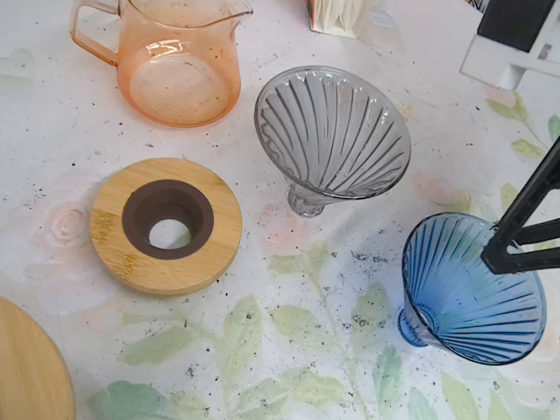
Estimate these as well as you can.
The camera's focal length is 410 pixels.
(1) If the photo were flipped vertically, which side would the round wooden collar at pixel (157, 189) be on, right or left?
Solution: left
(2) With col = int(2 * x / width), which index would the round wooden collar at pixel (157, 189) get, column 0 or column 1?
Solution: column 0
